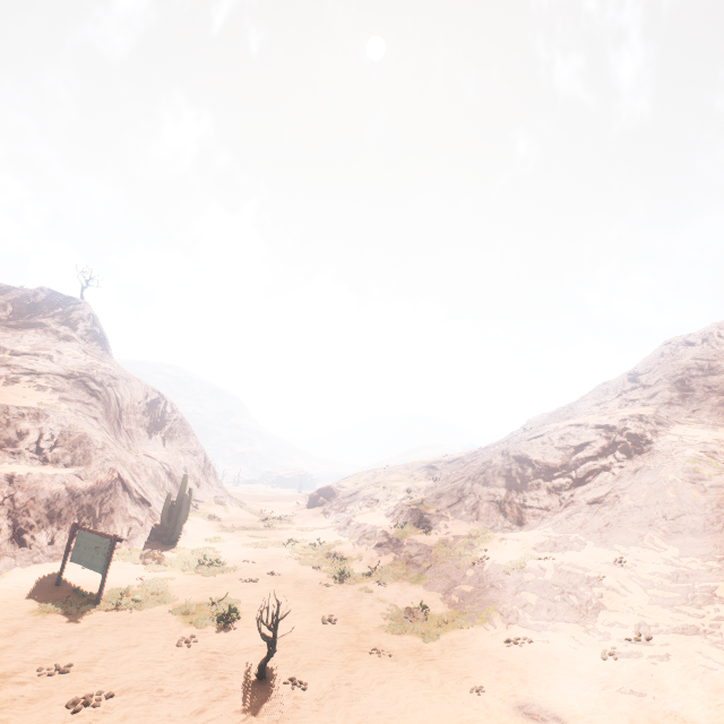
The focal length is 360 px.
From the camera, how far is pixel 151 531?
22156mm

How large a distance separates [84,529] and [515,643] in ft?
52.8

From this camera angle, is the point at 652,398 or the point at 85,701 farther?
the point at 652,398

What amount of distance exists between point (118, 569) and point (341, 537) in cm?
1524

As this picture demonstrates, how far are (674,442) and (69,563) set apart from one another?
103 ft

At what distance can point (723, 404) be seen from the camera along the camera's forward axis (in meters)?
25.5

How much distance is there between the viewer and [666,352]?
3462 centimetres

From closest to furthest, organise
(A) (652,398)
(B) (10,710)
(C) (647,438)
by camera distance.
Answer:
(B) (10,710)
(C) (647,438)
(A) (652,398)

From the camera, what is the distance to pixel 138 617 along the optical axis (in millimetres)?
11984

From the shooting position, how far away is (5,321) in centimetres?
3469

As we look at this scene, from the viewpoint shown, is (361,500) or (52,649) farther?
(361,500)

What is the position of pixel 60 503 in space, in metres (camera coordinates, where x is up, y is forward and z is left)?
(-6.94, 17.70, 14.74)

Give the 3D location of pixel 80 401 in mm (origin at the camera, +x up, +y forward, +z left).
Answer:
(-2864, 26562, 20627)

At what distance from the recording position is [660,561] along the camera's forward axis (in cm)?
1312

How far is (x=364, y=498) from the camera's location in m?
38.5

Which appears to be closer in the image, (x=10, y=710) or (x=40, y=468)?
(x=10, y=710)

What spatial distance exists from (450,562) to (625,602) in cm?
805

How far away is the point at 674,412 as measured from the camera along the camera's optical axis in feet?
85.2

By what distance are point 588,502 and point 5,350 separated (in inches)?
1713

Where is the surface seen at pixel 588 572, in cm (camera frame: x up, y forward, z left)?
(-781, 1341, -840)

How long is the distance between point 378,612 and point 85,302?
149 feet

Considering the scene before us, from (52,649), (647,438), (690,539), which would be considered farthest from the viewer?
(647,438)

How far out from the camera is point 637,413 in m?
24.4
